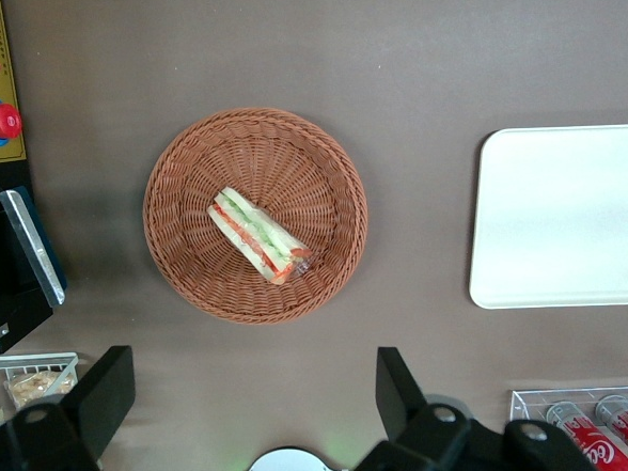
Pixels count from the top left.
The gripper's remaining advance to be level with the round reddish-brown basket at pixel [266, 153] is 41.0 cm.
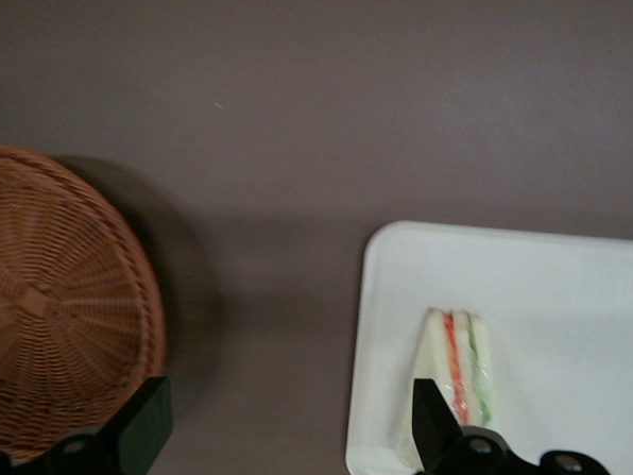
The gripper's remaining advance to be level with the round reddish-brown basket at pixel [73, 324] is 22.4 cm.
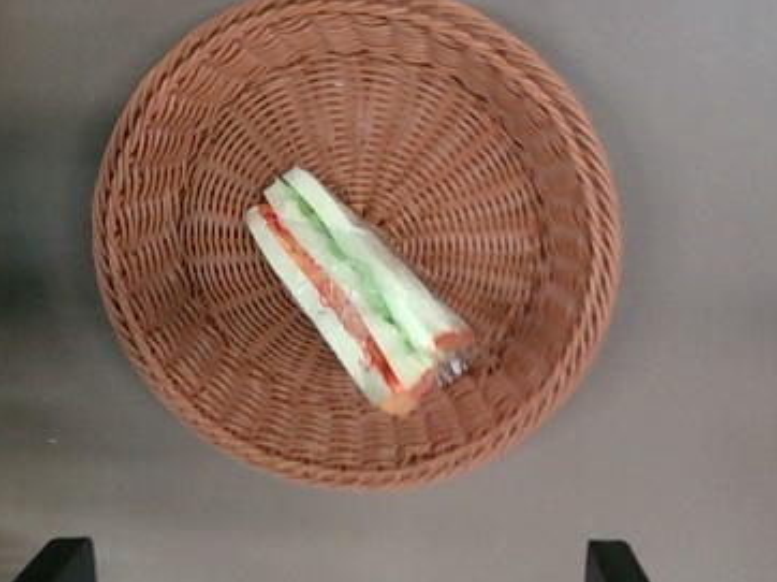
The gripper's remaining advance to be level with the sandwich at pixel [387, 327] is 25.1 cm.
